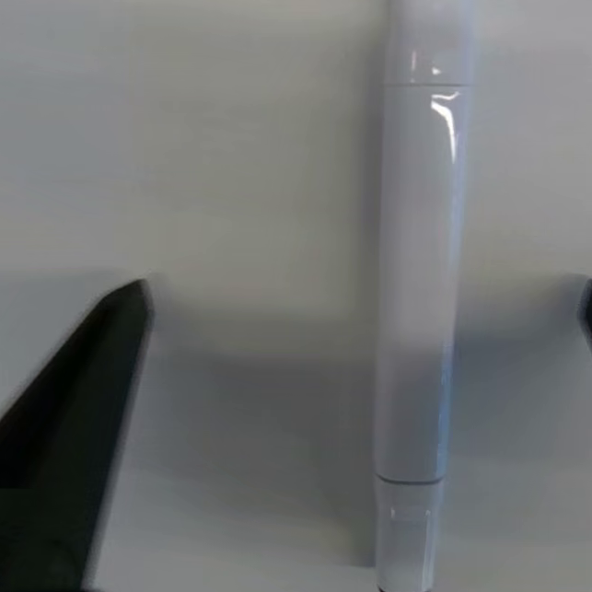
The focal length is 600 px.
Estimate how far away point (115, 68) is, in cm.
12.1
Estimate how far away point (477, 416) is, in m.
0.141
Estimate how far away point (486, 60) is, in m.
0.118
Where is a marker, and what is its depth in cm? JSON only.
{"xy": [428, 45], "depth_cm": 11.3}
